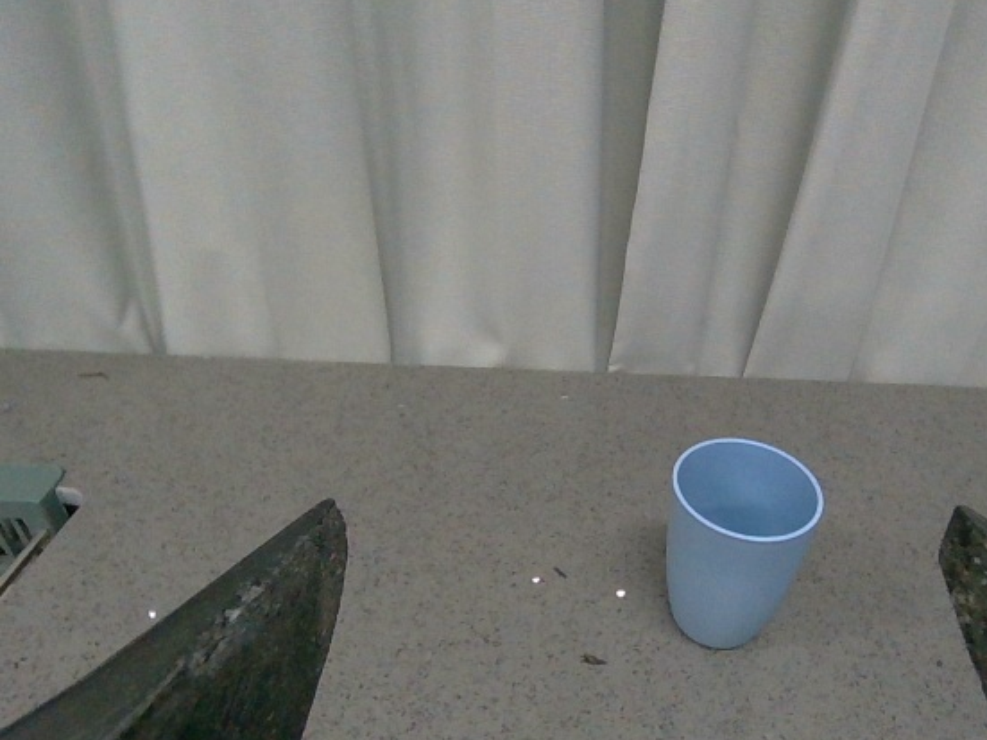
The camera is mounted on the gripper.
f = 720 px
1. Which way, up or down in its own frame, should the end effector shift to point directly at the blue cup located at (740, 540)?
Down
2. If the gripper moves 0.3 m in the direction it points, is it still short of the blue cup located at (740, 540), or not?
No
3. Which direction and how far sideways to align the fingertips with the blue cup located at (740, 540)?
Right by 7.2 cm
